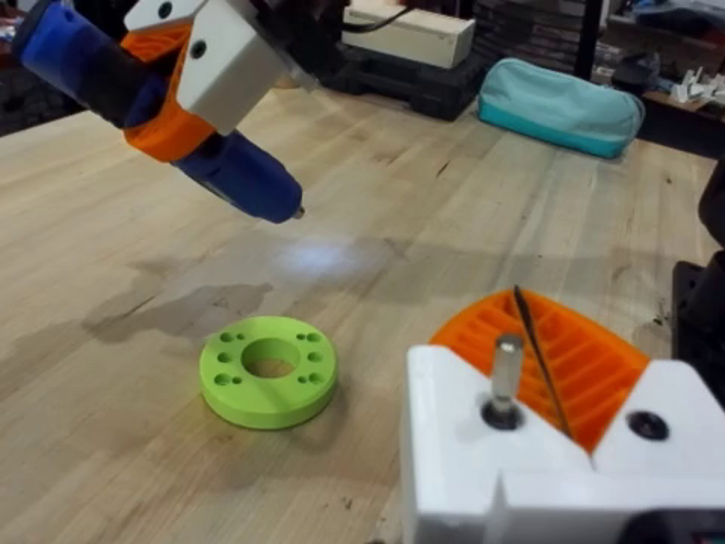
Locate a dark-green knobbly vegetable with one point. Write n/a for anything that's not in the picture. n/a
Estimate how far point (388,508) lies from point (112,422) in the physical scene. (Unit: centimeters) About 16.9 centimetres
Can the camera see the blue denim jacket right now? No
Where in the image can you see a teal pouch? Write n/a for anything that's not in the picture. (561,106)
